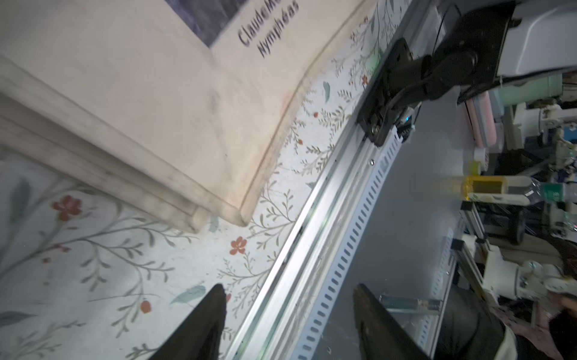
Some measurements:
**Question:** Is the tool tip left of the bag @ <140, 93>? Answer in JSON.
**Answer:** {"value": false}

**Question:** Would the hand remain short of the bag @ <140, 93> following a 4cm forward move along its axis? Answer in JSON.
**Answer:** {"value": true}

